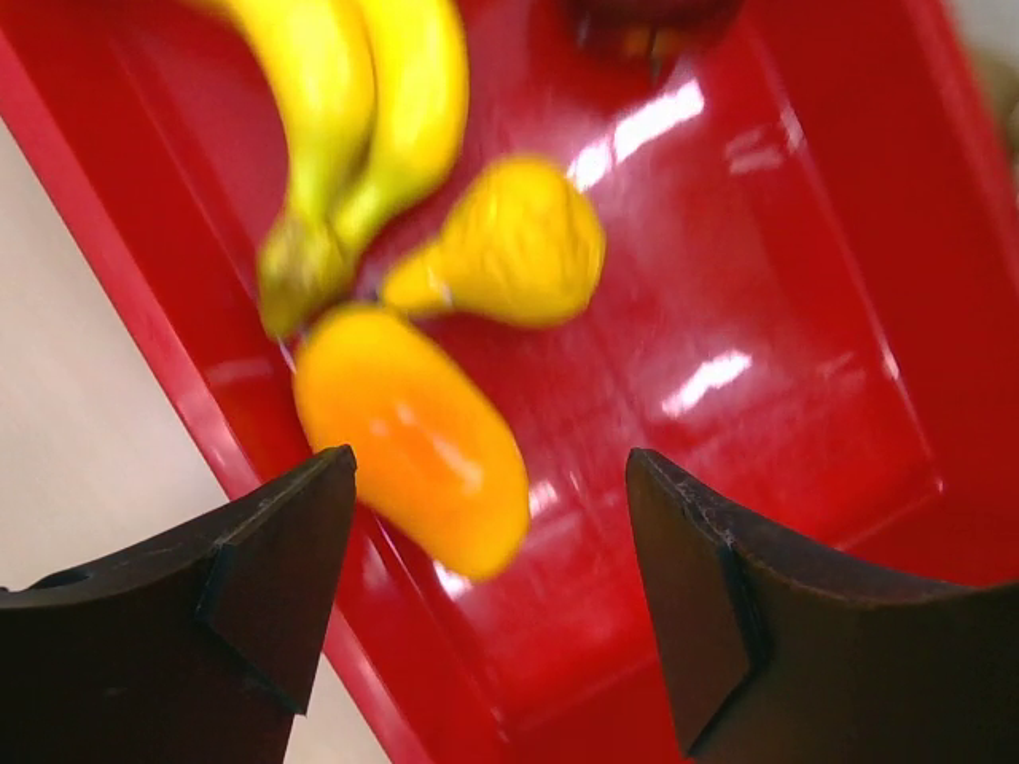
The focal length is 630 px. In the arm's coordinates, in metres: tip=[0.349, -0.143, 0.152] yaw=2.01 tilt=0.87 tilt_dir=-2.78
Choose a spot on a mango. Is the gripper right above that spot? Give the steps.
Mango: at (417, 438)
Going straight down, the gripper lands at: (477, 429)
Gap right in the picture ≈ -0.021 m
Gap up in the picture ≈ -0.003 m
Picture right, in the arm's axes = (cos(yaw), sin(yaw)) = (cos(2.01), sin(2.01)) = (-0.425, 0.905)
Picture up, in the arm's axes = (-sin(yaw), cos(yaw)) = (-0.905, -0.425)
Move = gap right × picture right + gap up × picture up = -0.021 × (-0.425, 0.905) + (-0.003) × (-0.905, -0.425) = (0.012, -0.018) m
New position = tip + move = (0.349, -0.143) + (0.012, -0.018) = (0.361, -0.161) m
Length of the move = √(0.012² + (-0.018)²) = 0.022 m
Lined up (within 0.02 m)? 0.022 ≥ 0.02, so no
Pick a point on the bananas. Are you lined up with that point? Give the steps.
Bananas: at (359, 112)
Going straight down, the gripper lands at: (477, 429)
Gap right in the picture ≈ -0.038 m
Gap up in the picture ≈ 0.106 m
Picture right, in the arm's axes = (cos(yaw), sin(yaw)) = (cos(2.01), sin(2.01)) = (-0.425, 0.905)
Picture up, in the arm's axes = (-sin(yaw), cos(yaw)) = (-0.905, -0.425)
Move = gap right × picture right + gap up × picture up = -0.038 × (-0.425, 0.905) + 0.106 × (-0.905, -0.425) = (-0.080, -0.079) m
New position = tip + move = (0.349, -0.143) + (-0.080, -0.079) = (0.269, -0.222) m
Length of the move = √((-0.080)² + (-0.079)²) = 0.112 m
Lined up (within 0.02 m)? 0.112 ≥ 0.02, so no
